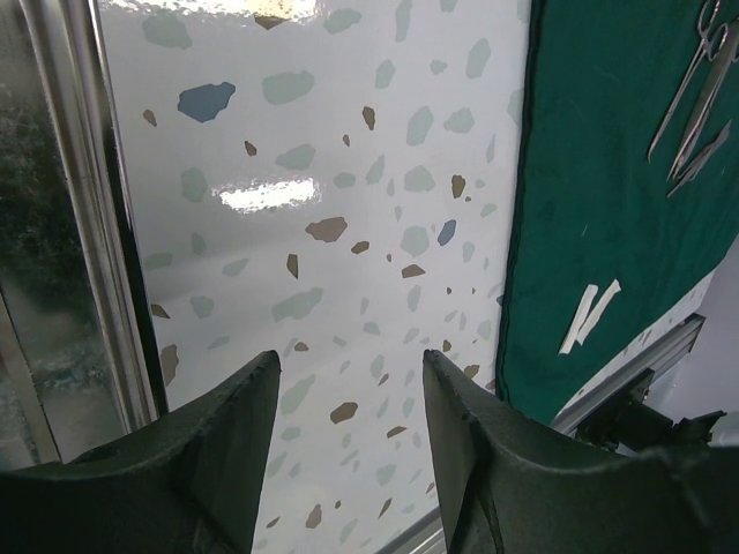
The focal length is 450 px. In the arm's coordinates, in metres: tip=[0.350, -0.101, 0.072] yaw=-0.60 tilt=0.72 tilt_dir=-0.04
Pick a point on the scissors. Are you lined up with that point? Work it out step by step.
Scissors: at (707, 46)
Where the gripper would land, going straight down: (270, 284)
Offset right in the image ≈ 0.386 m
Offset up in the image ≈ 0.095 m
Image right, in the arm's axes = (cos(yaw), sin(yaw)) = (cos(-0.60), sin(-0.60)) = (0.825, -0.565)
Image up, in the arm's axes = (-sin(yaw), cos(yaw)) = (0.565, 0.825)
Move = offset right × image right + offset up × image up = 0.386 × (0.825, -0.565) + 0.095 × (0.565, 0.825) = (0.372, -0.140) m
Goal = tip + move = (0.350, -0.101) + (0.372, -0.140) = (0.722, -0.241) m
Length of the move = √(0.372² + (-0.140)²) = 0.397 m
Lined up (within 0.02 m)? 0.397 ≥ 0.02, so no
